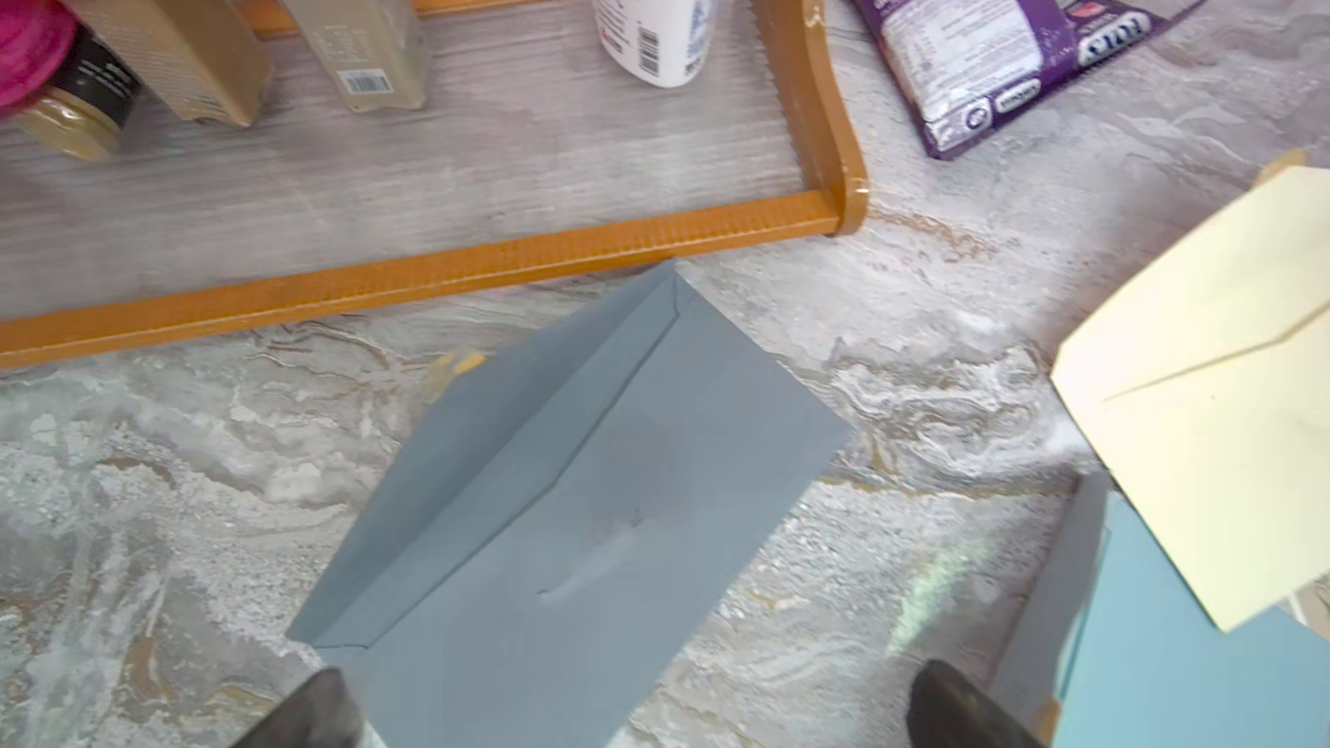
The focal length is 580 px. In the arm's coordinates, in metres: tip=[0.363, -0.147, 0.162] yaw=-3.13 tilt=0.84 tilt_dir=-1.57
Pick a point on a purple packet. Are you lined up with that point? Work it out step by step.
Purple packet: pixel (985, 34)
Where the gripper would land, going straight down: (628, 638)
Gap right in the picture ≈ 0.182 m
Gap up in the picture ≈ 0.266 m
Picture right, in the arm's axes = (cos(yaw), sin(yaw)) = (cos(-3.13), sin(-3.13)) = (-1.000, -0.012)
Picture up, in the arm's axes = (-sin(yaw), cos(yaw)) = (0.012, -1.000)
Move = gap right × picture right + gap up × picture up = 0.182 × (-1.000, -0.012) + 0.266 × (0.012, -1.000) = (-0.179, -0.268) m
Goal = tip + move = (0.363, -0.147) + (-0.179, -0.268) = (0.184, -0.415) m
Distance to move = √((-0.179)² + (-0.268)²) = 0.322 m
Lined up (within 0.02 m)? 0.322 ≥ 0.02, so no
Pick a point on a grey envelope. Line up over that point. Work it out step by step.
Grey envelope: pixel (603, 468)
Where the gripper would land, going straight down: (628, 638)
Gap right in the picture ≈ -0.011 m
Gap up in the picture ≈ 0.065 m
Picture right, in the arm's axes = (cos(yaw), sin(yaw)) = (cos(-3.13), sin(-3.13)) = (-1.000, -0.012)
Picture up, in the arm's axes = (-sin(yaw), cos(yaw)) = (0.012, -1.000)
Move = gap right × picture right + gap up × picture up = -0.011 × (-1.000, -0.012) + 0.065 × (0.012, -1.000) = (0.012, -0.065) m
Goal = tip + move = (0.363, -0.147) + (0.012, -0.065) = (0.375, -0.212) m
Distance to move = √(0.012² + (-0.065)²) = 0.066 m
Lined up before the move (within 0.02 m)? 0.066 ≥ 0.02, so no
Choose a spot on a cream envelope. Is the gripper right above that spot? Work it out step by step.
Cream envelope: pixel (1258, 383)
Where the gripper would land, going straight down: (628, 638)
Gap right in the picture ≈ 0.293 m
Gap up in the picture ≈ 0.101 m
Picture right, in the arm's axes = (cos(yaw), sin(yaw)) = (cos(-3.13), sin(-3.13)) = (-1.000, -0.012)
Picture up, in the arm's axes = (-sin(yaw), cos(yaw)) = (0.012, -1.000)
Move = gap right × picture right + gap up × picture up = 0.293 × (-1.000, -0.012) + 0.101 × (0.012, -1.000) = (-0.292, -0.105) m
Goal = tip + move = (0.363, -0.147) + (-0.292, -0.105) = (0.071, -0.252) m
Distance to move = √((-0.292)² + (-0.105)²) = 0.310 m
Lined up (within 0.02 m)? 0.310 ≥ 0.02, so no
